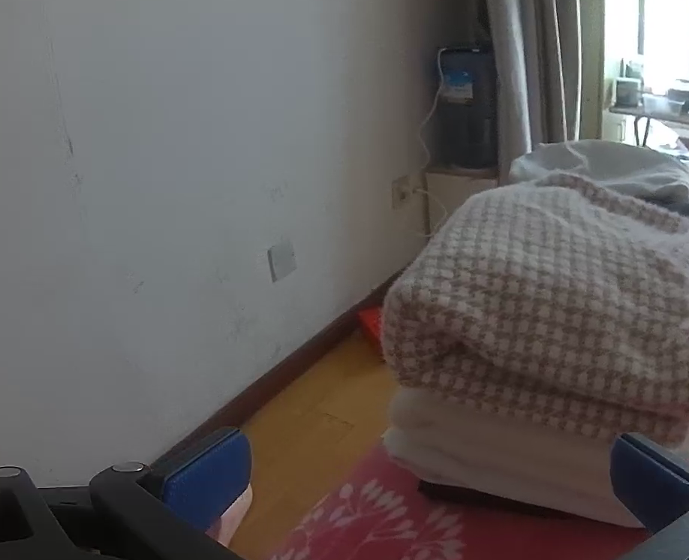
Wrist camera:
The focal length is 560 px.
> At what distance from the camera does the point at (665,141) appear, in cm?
About 249.0 centimeters from the camera.
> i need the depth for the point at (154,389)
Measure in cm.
The camera is 110.8 centimeters from the point at (154,389).
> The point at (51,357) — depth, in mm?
Roughly 898 millimeters from the viewpoint.
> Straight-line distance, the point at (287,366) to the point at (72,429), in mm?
Somewhere around 601 millimeters.
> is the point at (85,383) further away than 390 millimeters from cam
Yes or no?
Yes.
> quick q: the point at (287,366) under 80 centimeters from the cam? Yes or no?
No.
